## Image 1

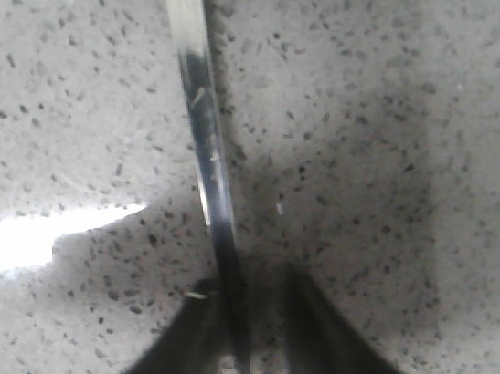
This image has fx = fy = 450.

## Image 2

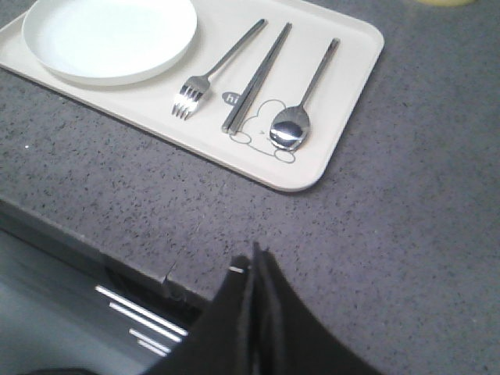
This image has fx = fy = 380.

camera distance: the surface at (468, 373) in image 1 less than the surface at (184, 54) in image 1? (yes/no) no
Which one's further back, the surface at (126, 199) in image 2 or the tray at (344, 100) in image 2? The tray at (344, 100) in image 2, it's more distant.
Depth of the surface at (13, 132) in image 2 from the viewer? I'd say 35.7 centimeters.
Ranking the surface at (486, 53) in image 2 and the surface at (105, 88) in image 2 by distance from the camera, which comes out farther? The surface at (486, 53) in image 2 is more distant.
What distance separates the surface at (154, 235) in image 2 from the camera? It's roughly 30.9 centimeters from the lens.
